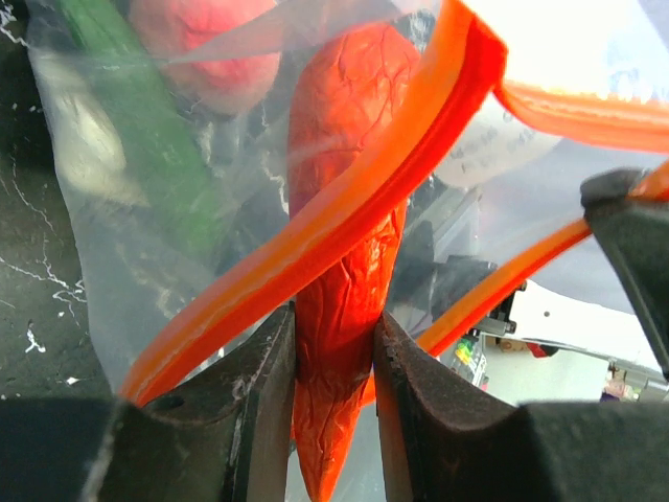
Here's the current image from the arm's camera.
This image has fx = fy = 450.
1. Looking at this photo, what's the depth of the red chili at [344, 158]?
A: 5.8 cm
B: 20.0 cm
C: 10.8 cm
C
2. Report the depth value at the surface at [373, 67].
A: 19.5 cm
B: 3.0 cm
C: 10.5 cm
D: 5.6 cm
C
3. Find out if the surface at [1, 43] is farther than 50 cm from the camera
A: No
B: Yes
A
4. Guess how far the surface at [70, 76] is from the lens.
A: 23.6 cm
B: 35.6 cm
A
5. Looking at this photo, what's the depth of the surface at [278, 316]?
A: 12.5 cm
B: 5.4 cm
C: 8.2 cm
A
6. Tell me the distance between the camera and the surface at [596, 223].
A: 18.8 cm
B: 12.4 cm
B
